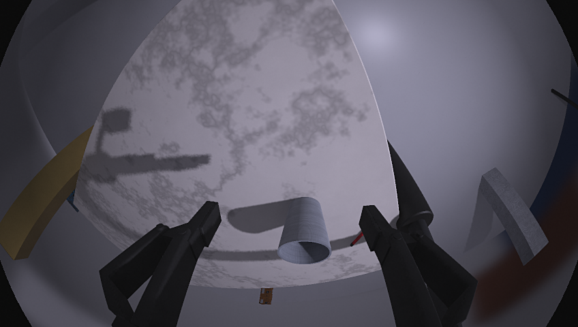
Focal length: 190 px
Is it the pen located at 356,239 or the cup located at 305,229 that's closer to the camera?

the cup

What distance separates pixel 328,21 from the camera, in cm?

about 16.5cm

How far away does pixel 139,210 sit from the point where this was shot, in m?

about 0.413m

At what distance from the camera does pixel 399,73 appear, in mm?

about 968mm

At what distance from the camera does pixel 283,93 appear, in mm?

about 220mm

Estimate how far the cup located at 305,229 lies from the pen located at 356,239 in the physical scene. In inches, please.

about 7.9in

